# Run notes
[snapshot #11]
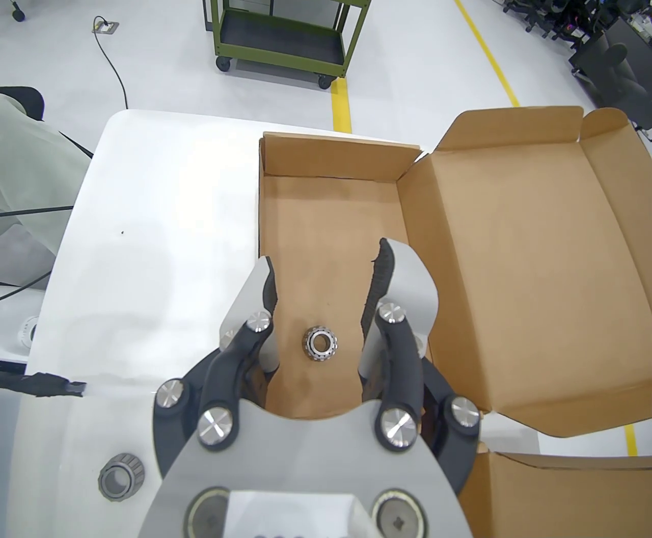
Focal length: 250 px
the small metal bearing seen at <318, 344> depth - 27.3 cm
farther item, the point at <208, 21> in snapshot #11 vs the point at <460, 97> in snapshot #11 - the point at <460, 97> in snapshot #11
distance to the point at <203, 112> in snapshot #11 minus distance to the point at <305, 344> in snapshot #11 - 82.7 cm
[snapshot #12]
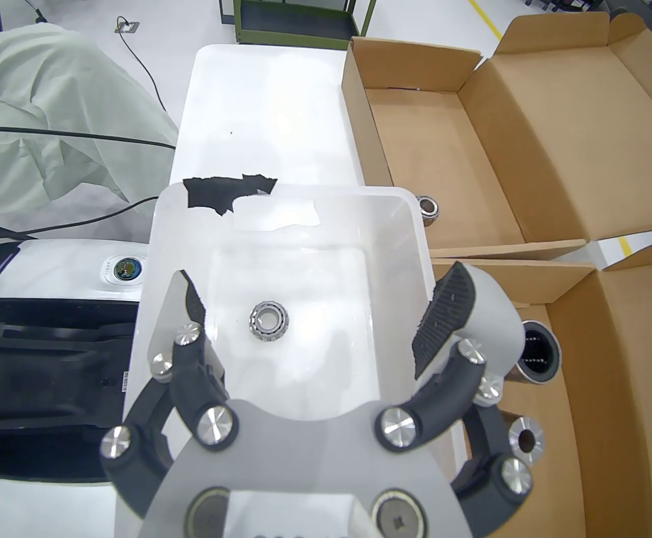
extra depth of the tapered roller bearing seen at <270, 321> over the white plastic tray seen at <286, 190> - 4.9 cm
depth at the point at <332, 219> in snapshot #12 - 22.2 cm
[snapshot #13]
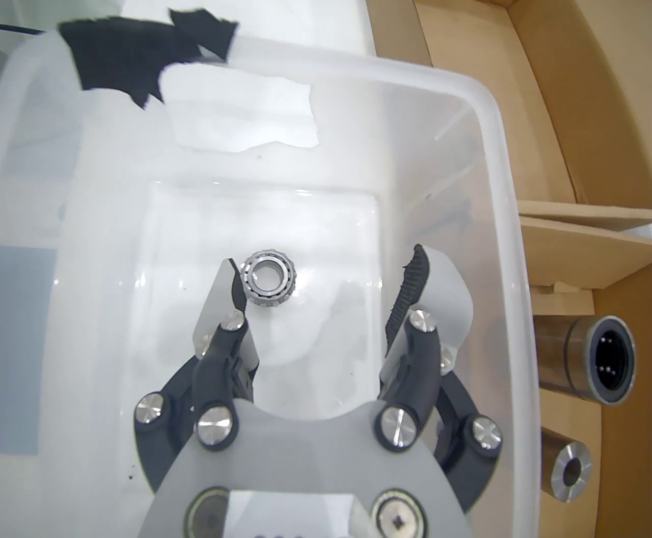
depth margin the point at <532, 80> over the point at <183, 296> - 8.6 cm
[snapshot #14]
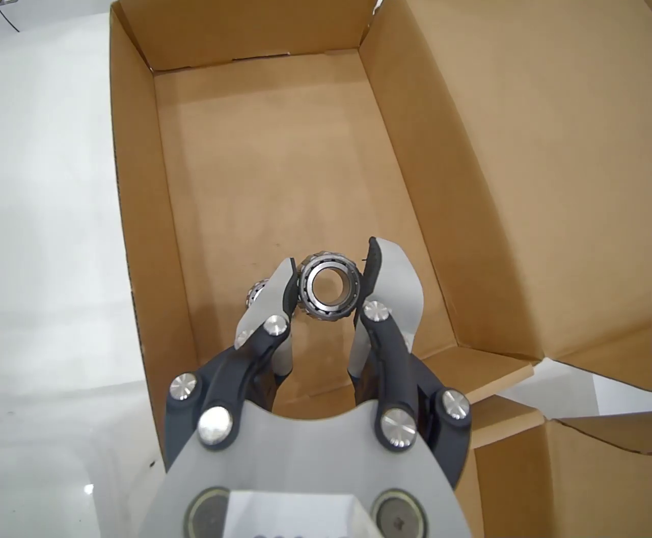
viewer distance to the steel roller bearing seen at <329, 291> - 19.1 cm
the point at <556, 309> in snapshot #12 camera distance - 25.5 cm
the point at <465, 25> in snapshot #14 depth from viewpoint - 16.3 cm
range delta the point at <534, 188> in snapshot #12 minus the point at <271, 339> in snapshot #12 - 5.5 cm
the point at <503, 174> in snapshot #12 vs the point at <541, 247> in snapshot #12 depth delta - 9.4 cm
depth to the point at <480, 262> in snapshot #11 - 26.1 cm
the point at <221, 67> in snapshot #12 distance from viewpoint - 35.8 cm
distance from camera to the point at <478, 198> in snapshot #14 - 15.5 cm
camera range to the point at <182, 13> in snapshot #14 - 17.0 cm
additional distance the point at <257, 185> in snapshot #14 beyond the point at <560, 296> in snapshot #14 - 6.4 cm
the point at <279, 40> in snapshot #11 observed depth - 113.6 cm
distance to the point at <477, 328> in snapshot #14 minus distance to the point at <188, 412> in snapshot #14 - 10.2 cm
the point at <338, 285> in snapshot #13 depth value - 17.5 cm
